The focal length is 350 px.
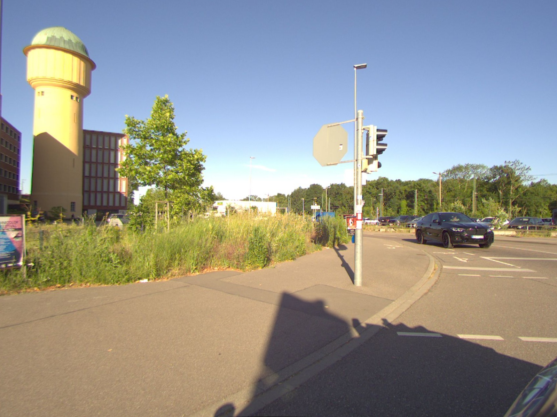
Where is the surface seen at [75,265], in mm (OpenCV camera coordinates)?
(-3720, 1001, 6242)

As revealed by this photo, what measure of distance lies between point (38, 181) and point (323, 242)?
231ft

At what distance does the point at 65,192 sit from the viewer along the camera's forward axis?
66687 millimetres

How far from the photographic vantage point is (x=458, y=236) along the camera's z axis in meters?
15.9

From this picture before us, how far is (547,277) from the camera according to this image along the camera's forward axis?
7841mm

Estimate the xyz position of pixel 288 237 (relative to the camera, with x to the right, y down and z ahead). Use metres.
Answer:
(0.29, 0.87, 10.65)

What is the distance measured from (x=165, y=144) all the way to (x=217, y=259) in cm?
806

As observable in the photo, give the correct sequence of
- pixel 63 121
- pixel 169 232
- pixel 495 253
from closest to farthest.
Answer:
pixel 169 232 < pixel 495 253 < pixel 63 121

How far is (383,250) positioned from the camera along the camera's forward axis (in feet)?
41.1

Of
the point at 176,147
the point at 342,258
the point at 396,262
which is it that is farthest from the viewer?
the point at 176,147

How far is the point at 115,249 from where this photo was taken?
7.51 meters

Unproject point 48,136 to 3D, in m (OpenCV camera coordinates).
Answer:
(-44.26, -13.47, 65.28)

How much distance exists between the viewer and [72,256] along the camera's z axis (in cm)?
625

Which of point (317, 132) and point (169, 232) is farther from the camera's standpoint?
point (169, 232)

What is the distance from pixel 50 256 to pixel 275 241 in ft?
18.3

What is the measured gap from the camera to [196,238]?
8.87 meters

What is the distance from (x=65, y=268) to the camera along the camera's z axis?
628 cm

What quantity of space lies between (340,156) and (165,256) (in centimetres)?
428

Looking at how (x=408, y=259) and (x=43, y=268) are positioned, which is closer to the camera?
(x=43, y=268)

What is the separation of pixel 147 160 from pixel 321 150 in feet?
34.3

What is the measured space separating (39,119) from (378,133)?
77260 millimetres

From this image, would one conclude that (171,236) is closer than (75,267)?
No

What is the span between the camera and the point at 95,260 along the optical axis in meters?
6.82
